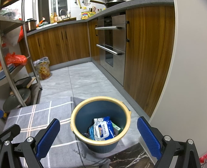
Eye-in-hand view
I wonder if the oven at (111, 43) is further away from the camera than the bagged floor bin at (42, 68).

No.

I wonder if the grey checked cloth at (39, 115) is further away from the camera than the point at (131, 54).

No.

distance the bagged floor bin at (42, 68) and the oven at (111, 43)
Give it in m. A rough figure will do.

The distance is about 1.01 m.

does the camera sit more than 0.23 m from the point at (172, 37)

Yes.

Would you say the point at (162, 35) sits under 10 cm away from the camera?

No.

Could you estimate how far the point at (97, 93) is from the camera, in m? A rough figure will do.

Depth: 0.96 m.

